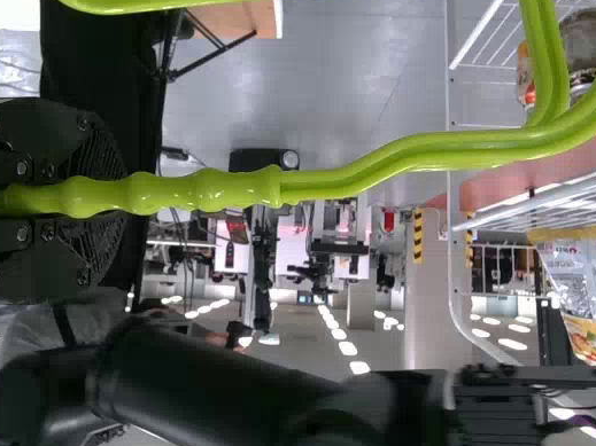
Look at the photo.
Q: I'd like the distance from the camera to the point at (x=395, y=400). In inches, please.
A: About 11.5 in
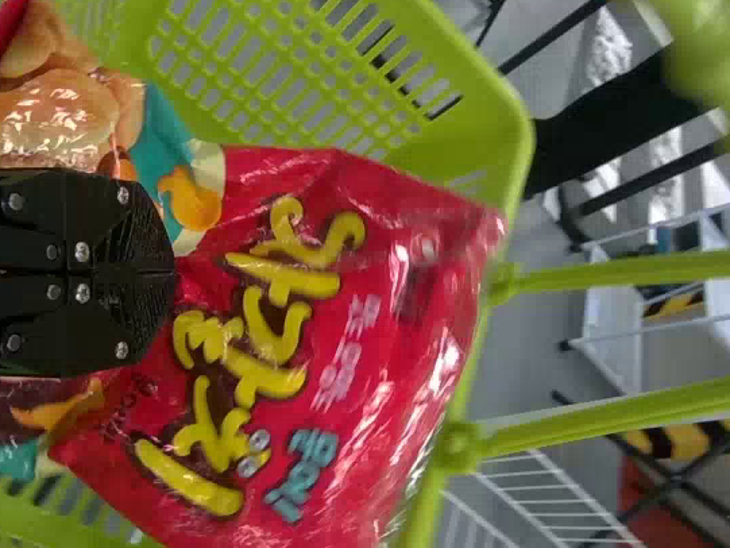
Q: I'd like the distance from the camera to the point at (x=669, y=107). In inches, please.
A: About 69.9 in
